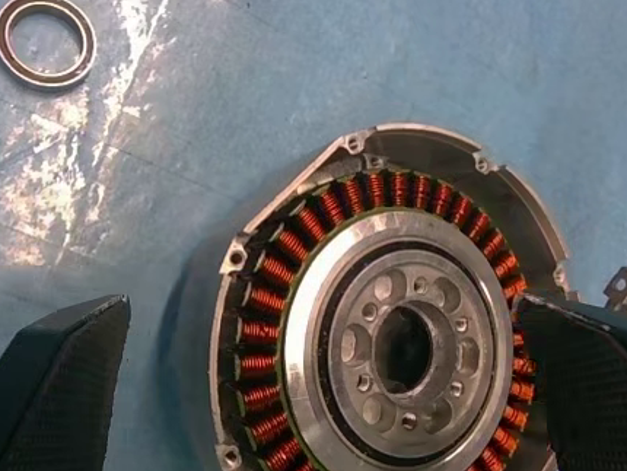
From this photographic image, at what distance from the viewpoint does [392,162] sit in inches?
5.98

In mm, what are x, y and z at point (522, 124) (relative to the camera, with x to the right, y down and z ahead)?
(76, -40, 216)

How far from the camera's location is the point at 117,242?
0.443ft

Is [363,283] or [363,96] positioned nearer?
[363,283]

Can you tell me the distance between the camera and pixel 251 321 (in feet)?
0.401

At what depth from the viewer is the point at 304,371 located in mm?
123

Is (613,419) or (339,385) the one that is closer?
(613,419)

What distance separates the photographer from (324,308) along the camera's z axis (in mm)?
126

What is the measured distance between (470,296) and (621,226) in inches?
5.38

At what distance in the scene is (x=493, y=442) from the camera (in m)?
0.142

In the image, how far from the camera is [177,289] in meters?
0.142

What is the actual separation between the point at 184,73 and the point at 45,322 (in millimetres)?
86

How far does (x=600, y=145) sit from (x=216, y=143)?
16.5 cm

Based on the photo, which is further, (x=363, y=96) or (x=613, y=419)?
(x=363, y=96)

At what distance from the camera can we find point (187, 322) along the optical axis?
0.433 ft

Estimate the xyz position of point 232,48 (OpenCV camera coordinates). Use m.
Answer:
(-0.022, -0.051, 0.155)

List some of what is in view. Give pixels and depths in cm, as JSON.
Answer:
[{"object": "motor housing", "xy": [382, 357], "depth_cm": 13.7}]

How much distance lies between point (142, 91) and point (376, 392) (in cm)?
9.2
